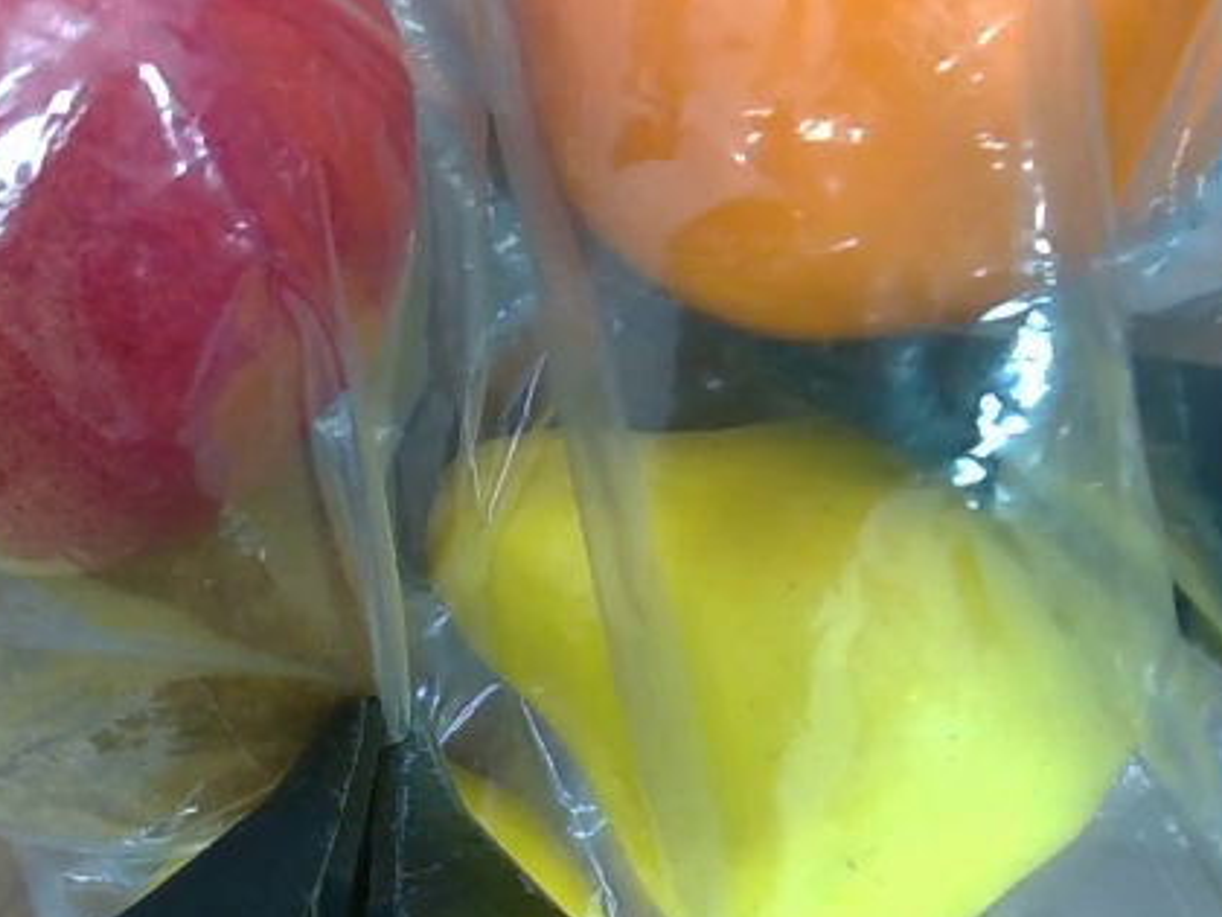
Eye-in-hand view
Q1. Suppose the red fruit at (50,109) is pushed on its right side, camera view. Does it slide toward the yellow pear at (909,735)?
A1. no

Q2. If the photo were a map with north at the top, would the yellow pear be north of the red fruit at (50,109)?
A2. no

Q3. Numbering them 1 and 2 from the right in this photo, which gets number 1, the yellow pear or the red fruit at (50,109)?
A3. the yellow pear

